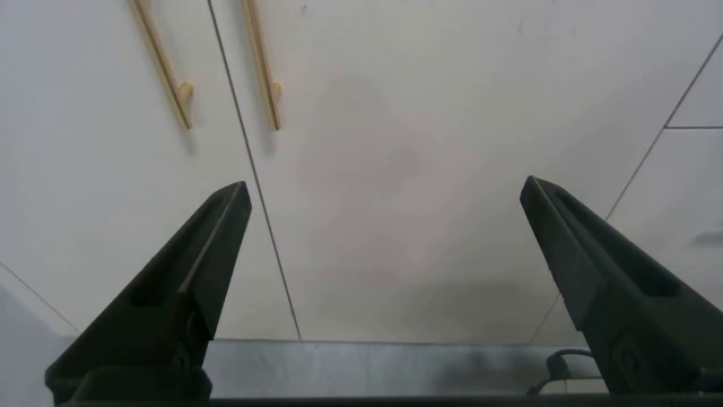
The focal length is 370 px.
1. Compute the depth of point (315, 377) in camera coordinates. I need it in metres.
~0.748 m.
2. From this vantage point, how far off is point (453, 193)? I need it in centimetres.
~39.6 cm.
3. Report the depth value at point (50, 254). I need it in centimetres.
~49.3 cm.
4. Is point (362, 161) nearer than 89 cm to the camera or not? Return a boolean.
True
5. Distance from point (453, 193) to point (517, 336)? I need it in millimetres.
~374 mm.
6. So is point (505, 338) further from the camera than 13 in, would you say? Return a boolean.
True
